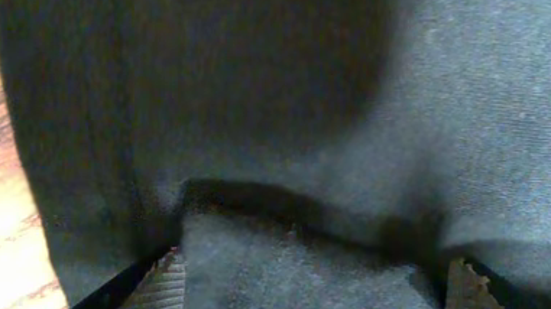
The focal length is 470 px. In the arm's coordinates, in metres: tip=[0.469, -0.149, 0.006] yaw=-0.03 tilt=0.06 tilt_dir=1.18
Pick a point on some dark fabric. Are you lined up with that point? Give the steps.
Dark fabric: at (443, 33)
Going straight down, the gripper lands at: (313, 243)
Error right in the picture ≈ 0.024 m
Error up in the picture ≈ 0.047 m
Picture right, in the arm's axes = (cos(yaw), sin(yaw)) = (cos(-0.03), sin(-0.03)) = (1.000, -0.030)
Picture up, in the arm's axes = (-sin(yaw), cos(yaw)) = (0.030, 1.000)
Move = error right × picture right + error up × picture up = 0.024 × (1.000, -0.030) + 0.047 × (0.030, 1.000) = (0.025, 0.046) m
Goal = tip + move = (0.469, -0.149) + (0.025, 0.046) = (0.494, -0.103) m
Distance to move = √(0.025² + 0.046²) = 0.052 m
Lined up (within 0.02 m)? 0.052 ≥ 0.02, so no
